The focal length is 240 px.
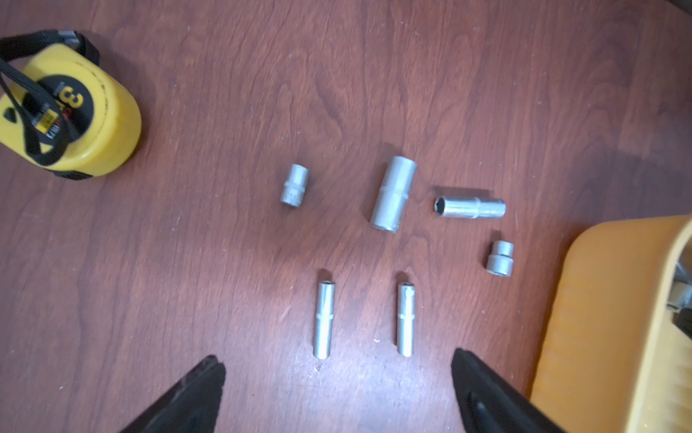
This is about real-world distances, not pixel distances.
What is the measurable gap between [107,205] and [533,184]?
0.988ft

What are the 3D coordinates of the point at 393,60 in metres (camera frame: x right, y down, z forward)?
(0.038, -0.109, 0.175)

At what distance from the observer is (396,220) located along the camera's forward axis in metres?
0.158

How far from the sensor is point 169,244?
0.154 metres

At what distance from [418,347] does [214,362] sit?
5.72 inches

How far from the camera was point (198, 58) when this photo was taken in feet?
0.510

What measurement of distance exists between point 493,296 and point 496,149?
107mm

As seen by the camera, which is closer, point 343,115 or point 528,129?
point 343,115

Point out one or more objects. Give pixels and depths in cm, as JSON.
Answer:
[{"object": "yellow tape measure", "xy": [63, 112], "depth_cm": 12.1}, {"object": "box", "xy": [613, 310], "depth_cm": 15.2}]

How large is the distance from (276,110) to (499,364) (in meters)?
0.244

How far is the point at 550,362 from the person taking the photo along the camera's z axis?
0.183 m

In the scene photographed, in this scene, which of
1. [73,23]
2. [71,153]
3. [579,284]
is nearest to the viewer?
[71,153]

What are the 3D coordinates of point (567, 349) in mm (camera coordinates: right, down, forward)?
(163, 86, 174)

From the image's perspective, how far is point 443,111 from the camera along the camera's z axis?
18.2cm

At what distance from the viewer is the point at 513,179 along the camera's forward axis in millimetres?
191

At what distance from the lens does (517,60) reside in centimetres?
19.0

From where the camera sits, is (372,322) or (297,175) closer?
(297,175)

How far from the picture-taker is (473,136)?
185 mm
